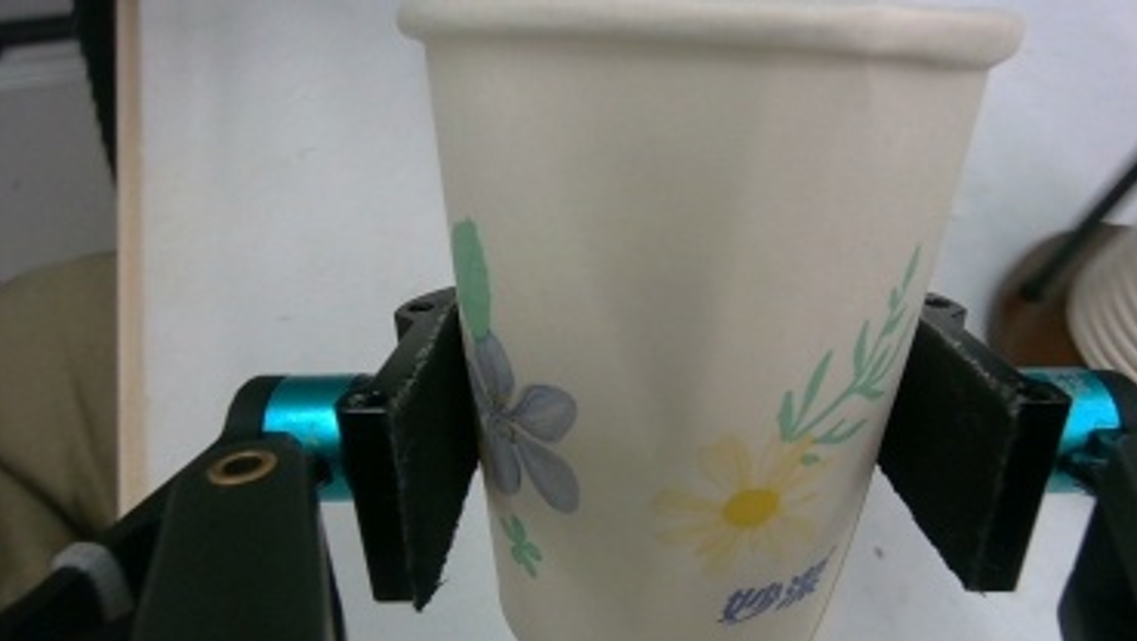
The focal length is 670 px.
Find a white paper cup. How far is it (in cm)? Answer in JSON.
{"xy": [704, 149], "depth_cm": 5.1}
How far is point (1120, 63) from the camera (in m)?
0.292
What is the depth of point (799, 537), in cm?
7.2
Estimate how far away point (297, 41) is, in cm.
28.7
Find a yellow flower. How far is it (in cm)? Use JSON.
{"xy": [747, 519], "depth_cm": 6.8}
